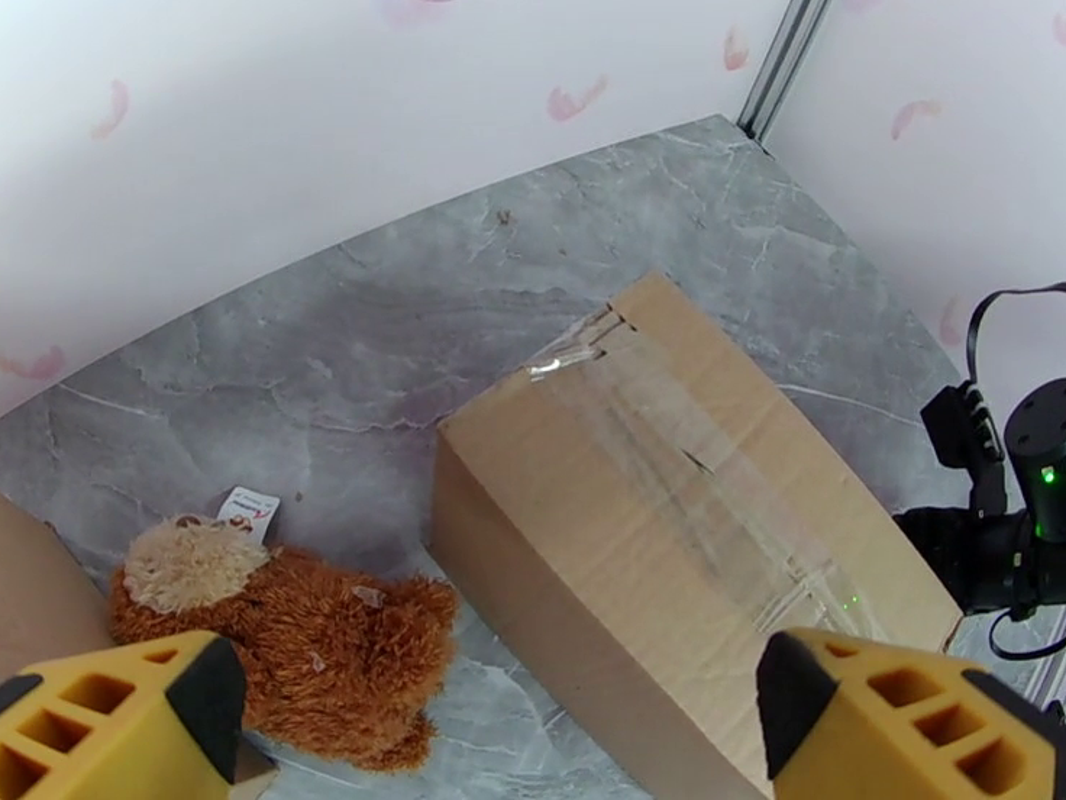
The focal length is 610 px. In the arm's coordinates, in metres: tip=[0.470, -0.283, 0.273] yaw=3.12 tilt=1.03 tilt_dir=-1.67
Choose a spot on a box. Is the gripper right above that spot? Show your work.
Box: pixel (642, 510)
Spot straight below the gripper: (448, 696)
Gap right in the image ≈ 0.060 m
Gap up in the image ≈ 0.062 m
Image right, in the arm's axes = (cos(yaw), sin(yaw)) = (cos(3.12), sin(3.12)) = (-1.000, 0.022)
Image up, in the arm's axes = (-sin(yaw), cos(yaw)) = (-0.022, -1.000)
Move = gap right · image right + gap up · image up = 0.060 · (-1.000, 0.022) + 0.062 · (-0.022, -1.000) = (-0.061, -0.061) m
New position = tip + move = (0.470, -0.283) + (-0.061, -0.061) = (0.409, -0.344) m
Length of the move = √((-0.061)² + (-0.061)²) = 0.086 m
Lined up (within 0.02 m)? 0.086 ≥ 0.02, so no
